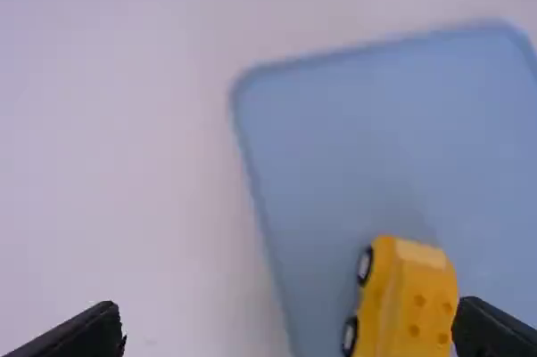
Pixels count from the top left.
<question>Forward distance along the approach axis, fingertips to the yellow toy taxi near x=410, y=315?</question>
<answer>Approximately 2.9 in.</answer>
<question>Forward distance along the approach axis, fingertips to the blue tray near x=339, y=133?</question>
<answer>Approximately 7.9 in.</answer>
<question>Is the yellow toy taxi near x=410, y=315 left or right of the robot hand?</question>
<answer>Right.</answer>
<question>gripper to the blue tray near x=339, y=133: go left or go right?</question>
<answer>Right.</answer>
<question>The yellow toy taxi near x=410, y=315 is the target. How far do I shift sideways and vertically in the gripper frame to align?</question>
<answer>Right by 2.7 in; down by 2.9 in.</answer>
